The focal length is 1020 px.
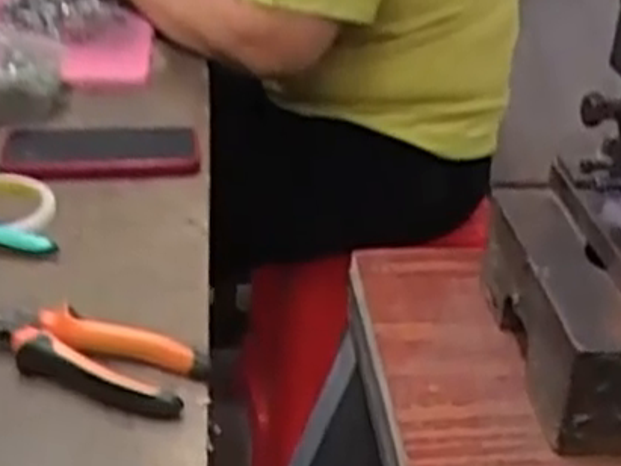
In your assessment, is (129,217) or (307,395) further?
(307,395)

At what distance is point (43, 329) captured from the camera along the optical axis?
61.0cm

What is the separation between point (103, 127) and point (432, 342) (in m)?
0.389

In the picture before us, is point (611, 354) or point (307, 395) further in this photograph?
point (307, 395)

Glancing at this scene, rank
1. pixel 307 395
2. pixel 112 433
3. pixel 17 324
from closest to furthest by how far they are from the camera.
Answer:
pixel 112 433
pixel 17 324
pixel 307 395

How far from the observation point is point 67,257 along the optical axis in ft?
2.414

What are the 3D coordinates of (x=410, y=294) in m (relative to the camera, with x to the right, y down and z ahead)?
(0.076, 0.047, 0.778)

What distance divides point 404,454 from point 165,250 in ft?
0.830

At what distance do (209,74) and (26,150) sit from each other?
8.46 inches

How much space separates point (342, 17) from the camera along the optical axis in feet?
3.851

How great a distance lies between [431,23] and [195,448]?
728 mm

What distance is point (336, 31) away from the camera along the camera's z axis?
1.190m

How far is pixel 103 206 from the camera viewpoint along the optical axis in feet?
2.631

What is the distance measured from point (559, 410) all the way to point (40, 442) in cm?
30.2

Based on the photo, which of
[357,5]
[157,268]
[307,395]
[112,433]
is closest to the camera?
[112,433]

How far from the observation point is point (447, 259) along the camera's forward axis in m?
0.829

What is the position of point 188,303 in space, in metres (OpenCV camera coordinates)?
(-0.086, 0.050, 0.717)

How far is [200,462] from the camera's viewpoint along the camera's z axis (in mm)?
551

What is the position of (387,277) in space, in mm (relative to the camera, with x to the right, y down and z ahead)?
(60, 35, 801)

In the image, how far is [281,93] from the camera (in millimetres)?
1182

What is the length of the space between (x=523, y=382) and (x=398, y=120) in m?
0.593

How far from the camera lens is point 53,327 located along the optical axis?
61.2 cm

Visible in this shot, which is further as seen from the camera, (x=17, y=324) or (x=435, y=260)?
(x=435, y=260)
